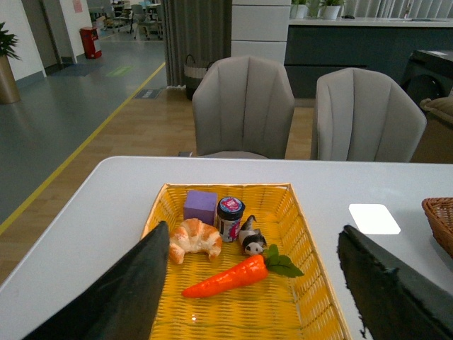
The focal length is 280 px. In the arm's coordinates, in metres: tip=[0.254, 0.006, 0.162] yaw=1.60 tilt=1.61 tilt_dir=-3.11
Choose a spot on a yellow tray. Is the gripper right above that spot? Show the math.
Yellow tray: at (311, 284)
Going straight down, the gripper lands: below the picture
Offset right in the picture ≈ 0.129 m
Offset up in the picture ≈ 0.218 m
Picture right, in the arm's axes = (cos(yaw), sin(yaw)) = (cos(1.60), sin(1.60)) = (-0.029, 1.000)
Picture up, in the arm's axes = (-sin(yaw), cos(yaw)) = (-1.000, -0.029)
Move = offset right × picture right + offset up × picture up = 0.129 × (-0.029, 1.000) + 0.218 × (-1.000, -0.029) = (-0.222, 0.123) m
Target = tip + move = (0.254, 0.006) + (-0.222, 0.123) = (0.032, 0.129) m
Length of the move = √((-0.222)² + 0.123²) = 0.254 m
Lined up (within 0.02 m)? 0.254 ≥ 0.02, so no
